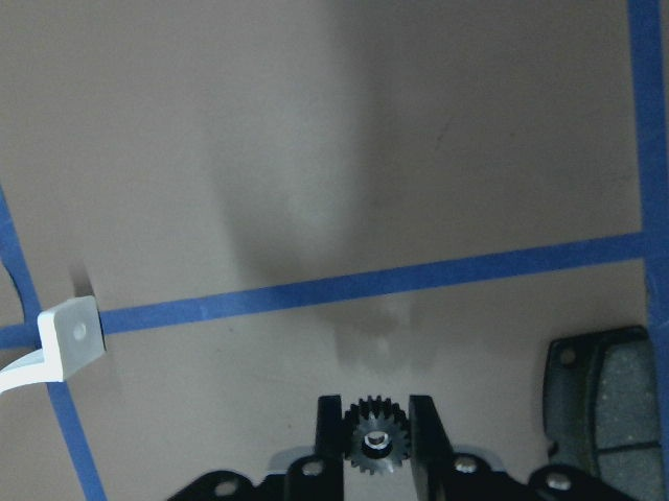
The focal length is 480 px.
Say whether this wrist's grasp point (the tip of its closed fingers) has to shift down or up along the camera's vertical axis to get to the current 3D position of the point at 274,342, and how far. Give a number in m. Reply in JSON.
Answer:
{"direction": "up", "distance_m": 0.021}

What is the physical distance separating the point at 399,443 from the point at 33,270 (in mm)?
155

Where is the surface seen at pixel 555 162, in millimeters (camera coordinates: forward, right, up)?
(169, 76, 31)

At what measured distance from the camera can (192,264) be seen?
18.7 cm

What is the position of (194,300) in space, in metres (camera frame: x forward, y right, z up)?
(0.190, -0.057, -0.020)

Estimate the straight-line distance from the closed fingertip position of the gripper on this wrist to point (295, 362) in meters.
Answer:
0.047

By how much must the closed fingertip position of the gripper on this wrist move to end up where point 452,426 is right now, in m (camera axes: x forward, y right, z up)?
(0.038, 0.034, -0.014)

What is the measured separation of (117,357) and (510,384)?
159 mm

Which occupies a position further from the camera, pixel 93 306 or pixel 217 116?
pixel 93 306

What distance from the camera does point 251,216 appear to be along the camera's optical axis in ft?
0.592

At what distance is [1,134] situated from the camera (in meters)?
0.178

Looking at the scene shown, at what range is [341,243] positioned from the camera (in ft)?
0.593

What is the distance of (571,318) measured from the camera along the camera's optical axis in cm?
18.3

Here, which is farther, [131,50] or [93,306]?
[93,306]

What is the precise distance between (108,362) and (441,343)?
0.136 metres

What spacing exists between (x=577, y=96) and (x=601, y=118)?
0.011m

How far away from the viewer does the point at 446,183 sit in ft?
0.567

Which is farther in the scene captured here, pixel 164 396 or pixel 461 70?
pixel 164 396

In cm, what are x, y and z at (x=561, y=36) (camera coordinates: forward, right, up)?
(15.9, 7.3, 7.0)

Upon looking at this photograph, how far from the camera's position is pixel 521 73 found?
162 mm

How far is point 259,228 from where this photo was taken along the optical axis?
0.595ft

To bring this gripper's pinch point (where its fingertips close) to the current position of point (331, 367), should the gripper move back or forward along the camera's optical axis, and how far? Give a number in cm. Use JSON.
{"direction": "forward", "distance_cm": 3.4}

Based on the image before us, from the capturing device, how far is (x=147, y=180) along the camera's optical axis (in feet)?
0.588

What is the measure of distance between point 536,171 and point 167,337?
154 millimetres

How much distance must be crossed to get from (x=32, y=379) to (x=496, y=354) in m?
0.176
